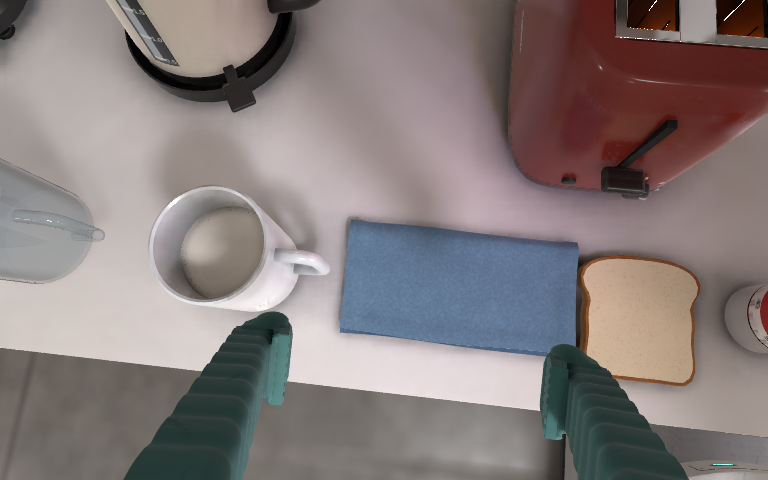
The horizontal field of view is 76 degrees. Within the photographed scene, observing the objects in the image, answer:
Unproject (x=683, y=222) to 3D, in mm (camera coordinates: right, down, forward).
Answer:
(294, -17, 484)

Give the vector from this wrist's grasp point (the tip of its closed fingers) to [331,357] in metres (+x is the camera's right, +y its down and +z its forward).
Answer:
(-0.068, 0.036, 0.178)

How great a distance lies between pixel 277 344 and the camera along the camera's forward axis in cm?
26.0

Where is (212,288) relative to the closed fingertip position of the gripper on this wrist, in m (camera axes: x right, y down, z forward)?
(-0.160, -0.036, 0.115)

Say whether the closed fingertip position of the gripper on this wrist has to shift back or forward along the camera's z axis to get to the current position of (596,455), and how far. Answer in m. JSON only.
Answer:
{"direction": "back", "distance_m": 0.132}

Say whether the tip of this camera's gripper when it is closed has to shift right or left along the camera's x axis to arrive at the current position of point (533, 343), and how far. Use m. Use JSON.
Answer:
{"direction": "right", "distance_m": 0.120}

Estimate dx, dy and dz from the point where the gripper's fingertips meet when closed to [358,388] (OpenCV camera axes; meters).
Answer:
(-0.042, 0.064, 0.172)

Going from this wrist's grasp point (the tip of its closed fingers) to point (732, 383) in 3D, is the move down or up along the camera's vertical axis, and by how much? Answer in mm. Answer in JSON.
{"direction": "down", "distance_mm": 56}

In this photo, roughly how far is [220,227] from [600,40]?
31.8 cm

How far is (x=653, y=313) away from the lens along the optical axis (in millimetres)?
456

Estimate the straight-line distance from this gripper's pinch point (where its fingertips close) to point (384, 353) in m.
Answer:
0.18

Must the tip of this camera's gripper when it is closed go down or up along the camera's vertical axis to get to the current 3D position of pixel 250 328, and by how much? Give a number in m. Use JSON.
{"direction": "up", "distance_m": 0.027}

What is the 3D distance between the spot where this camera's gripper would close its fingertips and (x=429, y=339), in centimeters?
17.0

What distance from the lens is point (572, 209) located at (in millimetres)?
491

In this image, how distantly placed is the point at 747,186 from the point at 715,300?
0.398 feet

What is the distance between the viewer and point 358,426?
132.6cm

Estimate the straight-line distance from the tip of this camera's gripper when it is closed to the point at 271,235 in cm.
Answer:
15.5

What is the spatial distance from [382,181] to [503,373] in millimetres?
221

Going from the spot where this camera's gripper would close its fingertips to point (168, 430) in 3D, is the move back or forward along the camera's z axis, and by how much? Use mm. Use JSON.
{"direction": "back", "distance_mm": 164}

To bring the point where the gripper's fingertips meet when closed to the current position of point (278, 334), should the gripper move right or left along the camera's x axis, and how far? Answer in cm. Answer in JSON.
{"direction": "left", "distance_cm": 7.4}
